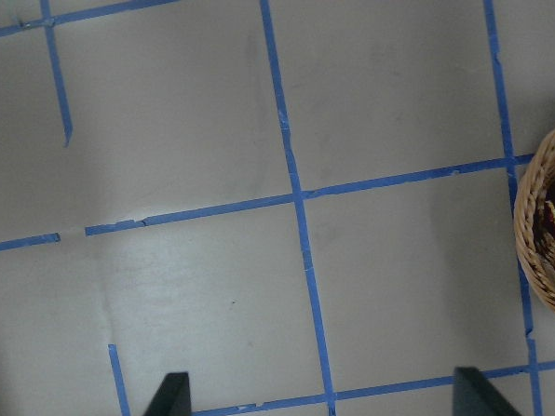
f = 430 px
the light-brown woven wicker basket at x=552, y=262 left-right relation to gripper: right
